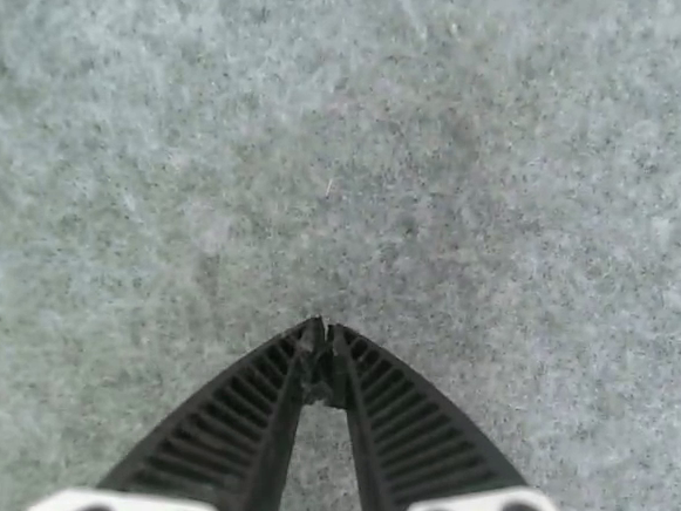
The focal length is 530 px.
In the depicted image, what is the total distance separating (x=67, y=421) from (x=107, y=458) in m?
0.014

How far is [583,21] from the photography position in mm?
190

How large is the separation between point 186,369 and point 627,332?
142mm

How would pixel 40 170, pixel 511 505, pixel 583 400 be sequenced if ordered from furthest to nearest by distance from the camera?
pixel 583 400 > pixel 40 170 > pixel 511 505

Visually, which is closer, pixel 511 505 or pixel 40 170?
pixel 511 505

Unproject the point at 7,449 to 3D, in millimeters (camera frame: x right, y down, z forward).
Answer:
(-82, 48, 134)

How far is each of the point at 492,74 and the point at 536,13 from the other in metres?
0.031

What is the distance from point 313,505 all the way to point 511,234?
102 millimetres

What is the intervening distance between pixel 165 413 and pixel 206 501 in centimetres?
6.9

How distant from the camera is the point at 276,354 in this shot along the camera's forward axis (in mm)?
120

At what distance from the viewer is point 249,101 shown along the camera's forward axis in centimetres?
16.0

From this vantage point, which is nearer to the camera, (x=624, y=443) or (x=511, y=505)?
(x=511, y=505)

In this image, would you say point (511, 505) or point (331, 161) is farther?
point (331, 161)

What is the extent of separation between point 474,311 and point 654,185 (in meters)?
0.085

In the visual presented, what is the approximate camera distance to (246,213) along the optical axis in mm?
154

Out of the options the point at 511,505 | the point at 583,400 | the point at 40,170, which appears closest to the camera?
the point at 511,505

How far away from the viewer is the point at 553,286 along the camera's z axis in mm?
172

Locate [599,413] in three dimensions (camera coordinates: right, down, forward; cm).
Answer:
(8.4, 5.1, 16.9)

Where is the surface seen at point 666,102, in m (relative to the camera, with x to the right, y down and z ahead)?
(0.122, -0.057, 0.193)

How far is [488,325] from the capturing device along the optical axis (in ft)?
0.542

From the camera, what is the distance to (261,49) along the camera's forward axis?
16.3cm

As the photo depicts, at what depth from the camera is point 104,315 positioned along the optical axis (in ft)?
0.469

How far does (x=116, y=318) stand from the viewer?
0.471 feet
